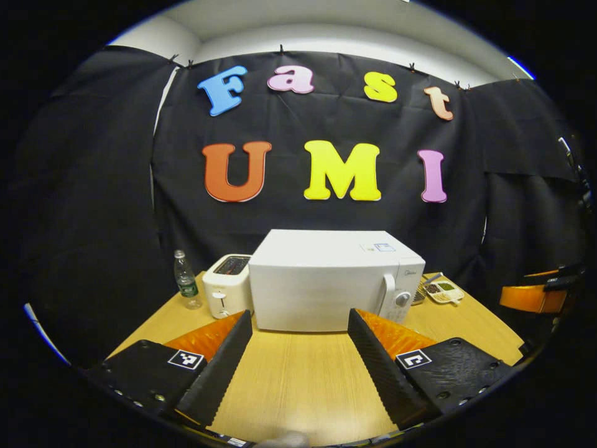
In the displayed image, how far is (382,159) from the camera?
0.78 m

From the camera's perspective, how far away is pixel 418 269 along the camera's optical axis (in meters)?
0.37

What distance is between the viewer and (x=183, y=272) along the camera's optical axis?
462 millimetres

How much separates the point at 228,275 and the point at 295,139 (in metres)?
0.64

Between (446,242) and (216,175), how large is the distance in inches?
44.85

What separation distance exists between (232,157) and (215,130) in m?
0.17

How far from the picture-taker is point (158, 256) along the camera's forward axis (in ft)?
2.35

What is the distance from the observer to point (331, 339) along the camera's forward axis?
404 millimetres

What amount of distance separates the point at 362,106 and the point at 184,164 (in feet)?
2.73

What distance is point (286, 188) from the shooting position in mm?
786

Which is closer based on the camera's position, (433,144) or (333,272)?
(333,272)

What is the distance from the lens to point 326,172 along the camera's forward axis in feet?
2.58

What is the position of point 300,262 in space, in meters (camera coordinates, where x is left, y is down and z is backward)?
(-0.004, 0.086, -0.378)

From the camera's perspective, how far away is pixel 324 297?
391 millimetres

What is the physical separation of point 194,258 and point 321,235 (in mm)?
601

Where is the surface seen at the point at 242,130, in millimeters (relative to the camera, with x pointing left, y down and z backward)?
(240, -448, -728)

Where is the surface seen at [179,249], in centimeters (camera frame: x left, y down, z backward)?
(54.0, 12.7, -77.7)

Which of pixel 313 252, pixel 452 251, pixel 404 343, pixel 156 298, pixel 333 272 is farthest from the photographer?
pixel 452 251

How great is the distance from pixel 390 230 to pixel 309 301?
0.59 m

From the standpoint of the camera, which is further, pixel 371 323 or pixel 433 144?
pixel 433 144

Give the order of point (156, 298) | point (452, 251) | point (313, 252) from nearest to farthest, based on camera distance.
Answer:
point (313, 252), point (156, 298), point (452, 251)

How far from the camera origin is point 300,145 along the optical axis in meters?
0.77

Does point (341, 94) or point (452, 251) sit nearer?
point (341, 94)
